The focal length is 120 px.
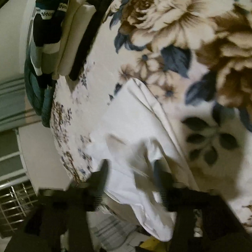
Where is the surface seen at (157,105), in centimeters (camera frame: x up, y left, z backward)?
(2.8, -4.3, -15.9)

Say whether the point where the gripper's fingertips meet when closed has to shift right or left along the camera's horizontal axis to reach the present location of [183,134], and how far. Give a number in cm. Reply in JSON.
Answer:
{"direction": "right", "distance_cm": 7.0}

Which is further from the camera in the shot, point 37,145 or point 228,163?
point 37,145

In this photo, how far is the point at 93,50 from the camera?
0.25m

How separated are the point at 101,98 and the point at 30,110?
1579 mm

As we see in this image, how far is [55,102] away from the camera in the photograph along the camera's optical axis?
70.6cm

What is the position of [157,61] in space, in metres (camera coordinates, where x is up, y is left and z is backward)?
(0.090, -0.043, -0.144)

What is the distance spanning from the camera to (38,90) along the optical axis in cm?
66.8

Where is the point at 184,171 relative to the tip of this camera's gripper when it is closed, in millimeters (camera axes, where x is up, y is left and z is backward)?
(-22, -75, -13)

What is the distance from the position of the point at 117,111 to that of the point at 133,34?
0.465 feet

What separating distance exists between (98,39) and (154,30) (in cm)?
16.4

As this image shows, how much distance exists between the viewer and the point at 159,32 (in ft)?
0.41

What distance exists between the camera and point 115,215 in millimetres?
452

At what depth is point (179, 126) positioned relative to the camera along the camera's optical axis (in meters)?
0.14

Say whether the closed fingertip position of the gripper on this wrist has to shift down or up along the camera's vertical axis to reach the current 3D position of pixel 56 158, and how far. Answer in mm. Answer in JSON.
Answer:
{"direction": "down", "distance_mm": 346}

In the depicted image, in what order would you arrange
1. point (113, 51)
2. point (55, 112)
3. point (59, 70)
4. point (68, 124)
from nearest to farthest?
point (113, 51) < point (59, 70) < point (68, 124) < point (55, 112)

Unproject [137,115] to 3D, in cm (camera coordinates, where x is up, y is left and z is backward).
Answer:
(1.5, -1.7, -17.0)

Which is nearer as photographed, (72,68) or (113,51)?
(113,51)

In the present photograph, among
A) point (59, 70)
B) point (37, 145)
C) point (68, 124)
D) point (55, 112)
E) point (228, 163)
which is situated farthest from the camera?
point (37, 145)

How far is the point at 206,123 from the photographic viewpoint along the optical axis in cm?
11.5

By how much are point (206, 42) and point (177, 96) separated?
3.25 inches

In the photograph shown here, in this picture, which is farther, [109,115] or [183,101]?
[109,115]

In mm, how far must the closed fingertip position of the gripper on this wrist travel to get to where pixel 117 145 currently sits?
93

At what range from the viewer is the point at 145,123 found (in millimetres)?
163

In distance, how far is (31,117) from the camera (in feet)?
3.95

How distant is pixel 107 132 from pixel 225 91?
221 mm

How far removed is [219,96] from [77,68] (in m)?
0.38
